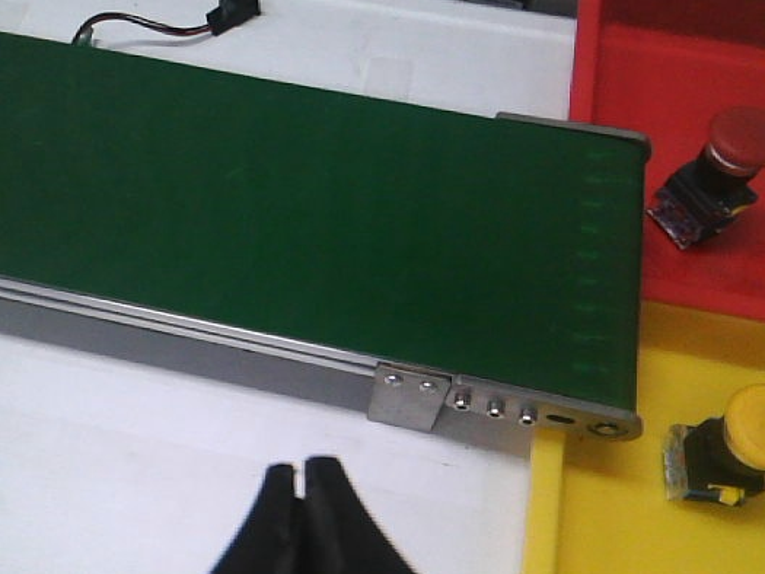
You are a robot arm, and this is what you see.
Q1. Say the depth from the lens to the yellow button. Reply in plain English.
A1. In camera coordinates, the yellow button has a depth of 11.5 inches.

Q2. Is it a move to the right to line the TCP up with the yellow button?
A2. yes

